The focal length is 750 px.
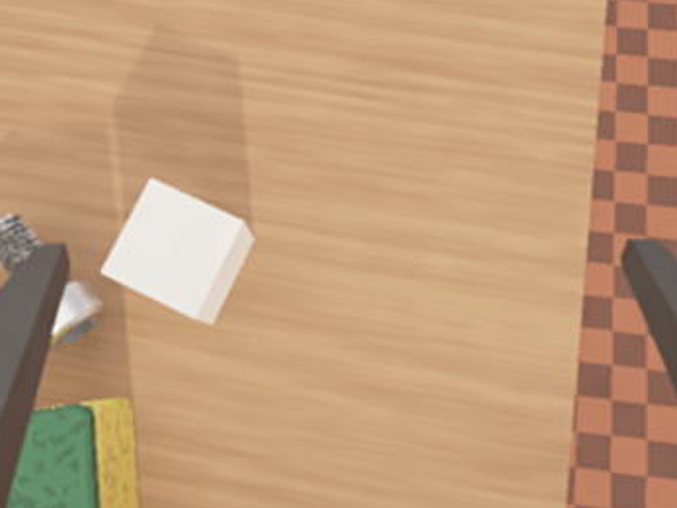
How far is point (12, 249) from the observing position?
0.196 m

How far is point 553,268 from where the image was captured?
210 mm

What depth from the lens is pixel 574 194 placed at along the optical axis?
21.3cm

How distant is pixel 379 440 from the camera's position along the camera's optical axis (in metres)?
0.204

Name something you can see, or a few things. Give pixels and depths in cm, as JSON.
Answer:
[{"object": "cube", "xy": [180, 253], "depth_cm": 18.4}, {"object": "bolt", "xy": [79, 296], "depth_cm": 19.3}]

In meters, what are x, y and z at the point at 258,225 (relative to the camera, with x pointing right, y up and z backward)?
(-0.023, 0.008, -0.212)

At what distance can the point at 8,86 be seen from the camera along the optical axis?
0.218m

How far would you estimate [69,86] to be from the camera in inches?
8.57

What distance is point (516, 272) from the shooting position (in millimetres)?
210

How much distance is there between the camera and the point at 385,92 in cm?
21.8

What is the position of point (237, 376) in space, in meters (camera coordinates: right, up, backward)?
(-0.028, -0.033, -0.206)
